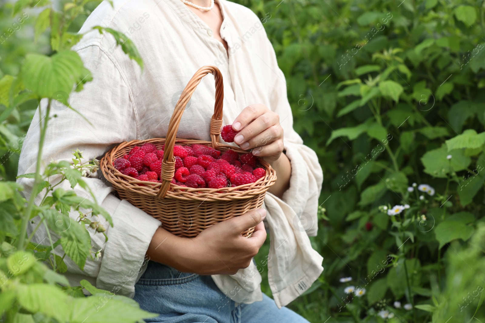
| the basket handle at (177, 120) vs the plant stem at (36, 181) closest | plant stem |
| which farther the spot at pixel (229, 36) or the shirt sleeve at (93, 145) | spot at pixel (229, 36) |
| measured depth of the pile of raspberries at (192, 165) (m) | 0.90 |
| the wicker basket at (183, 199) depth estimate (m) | 0.82 |
